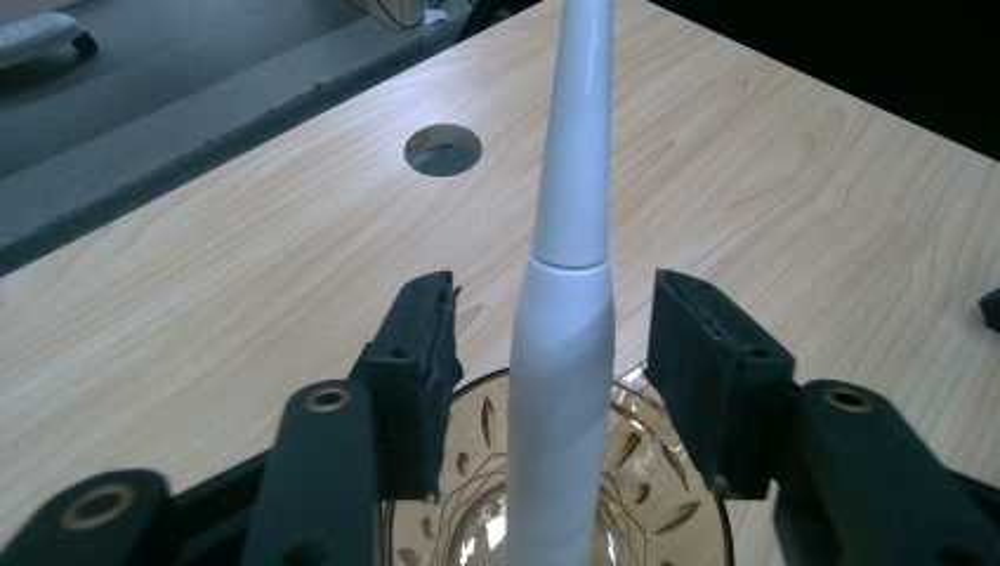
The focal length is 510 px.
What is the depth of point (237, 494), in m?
0.066
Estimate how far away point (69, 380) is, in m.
0.237
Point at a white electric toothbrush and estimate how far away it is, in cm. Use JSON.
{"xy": [564, 324], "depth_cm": 8.5}
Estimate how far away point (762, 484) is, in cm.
7.6
